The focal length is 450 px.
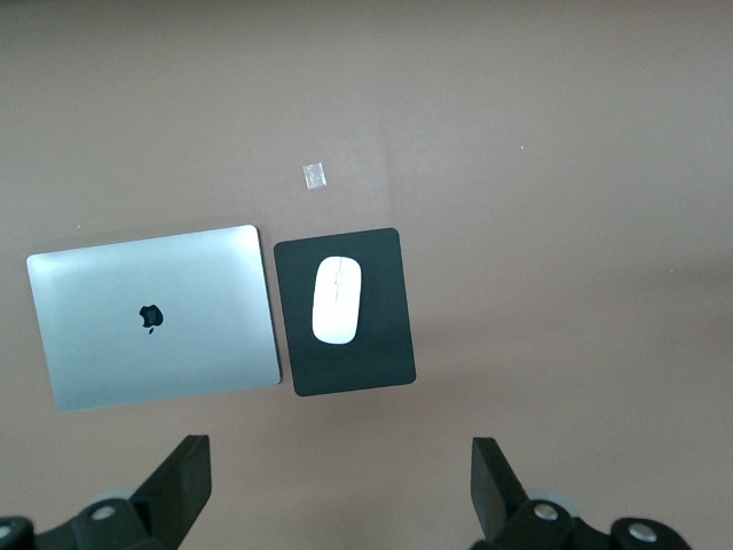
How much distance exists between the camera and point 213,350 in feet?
1.906

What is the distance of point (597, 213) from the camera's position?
563 millimetres

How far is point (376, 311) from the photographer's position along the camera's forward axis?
57.9cm

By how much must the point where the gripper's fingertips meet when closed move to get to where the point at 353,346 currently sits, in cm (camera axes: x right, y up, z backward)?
(-1.2, -2.5, -42.0)

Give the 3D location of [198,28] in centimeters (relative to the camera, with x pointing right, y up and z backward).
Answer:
(-21.2, 31.2, -54.5)

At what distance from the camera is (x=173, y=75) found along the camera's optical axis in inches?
21.72

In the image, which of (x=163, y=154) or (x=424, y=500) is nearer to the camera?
(x=163, y=154)

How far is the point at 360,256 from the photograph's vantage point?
572 millimetres

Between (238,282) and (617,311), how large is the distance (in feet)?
1.620

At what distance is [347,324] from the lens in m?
0.567

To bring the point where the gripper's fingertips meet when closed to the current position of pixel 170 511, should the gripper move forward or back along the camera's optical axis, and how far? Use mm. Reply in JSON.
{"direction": "back", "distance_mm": 43}

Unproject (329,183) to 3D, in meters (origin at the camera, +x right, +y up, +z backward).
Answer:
(-0.052, 0.122, -0.564)

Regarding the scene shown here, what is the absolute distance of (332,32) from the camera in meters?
0.544

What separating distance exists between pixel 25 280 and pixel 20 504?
316 millimetres

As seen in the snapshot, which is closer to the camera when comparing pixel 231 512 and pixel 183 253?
pixel 183 253

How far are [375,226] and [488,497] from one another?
1.518 feet

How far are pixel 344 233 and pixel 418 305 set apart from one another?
13.4 centimetres

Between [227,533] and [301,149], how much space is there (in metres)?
0.534

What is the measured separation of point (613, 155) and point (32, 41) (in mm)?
740

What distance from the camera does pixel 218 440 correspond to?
23.67 inches

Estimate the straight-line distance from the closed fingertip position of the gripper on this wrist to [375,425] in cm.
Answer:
45.3

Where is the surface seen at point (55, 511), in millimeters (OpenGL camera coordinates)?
(-439, -323, -616)

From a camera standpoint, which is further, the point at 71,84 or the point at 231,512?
the point at 231,512

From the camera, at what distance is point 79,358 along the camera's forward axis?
1.923 ft

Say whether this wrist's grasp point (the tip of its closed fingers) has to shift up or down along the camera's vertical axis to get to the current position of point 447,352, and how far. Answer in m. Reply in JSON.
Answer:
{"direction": "down", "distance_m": 0.033}
